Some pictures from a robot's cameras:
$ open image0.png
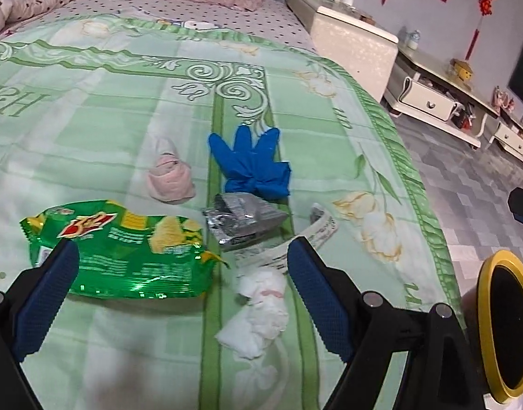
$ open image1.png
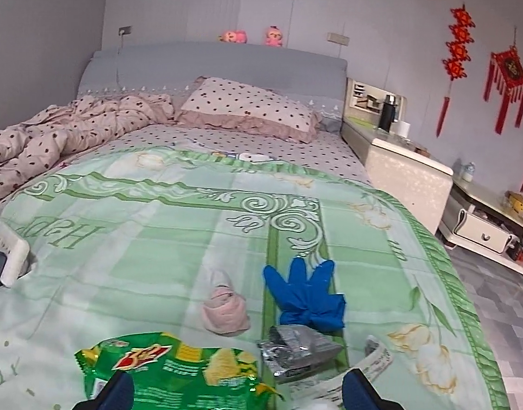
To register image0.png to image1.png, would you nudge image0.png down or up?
down
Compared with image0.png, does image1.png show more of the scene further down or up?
up
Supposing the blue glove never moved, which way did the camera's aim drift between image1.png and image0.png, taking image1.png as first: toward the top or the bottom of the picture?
the bottom
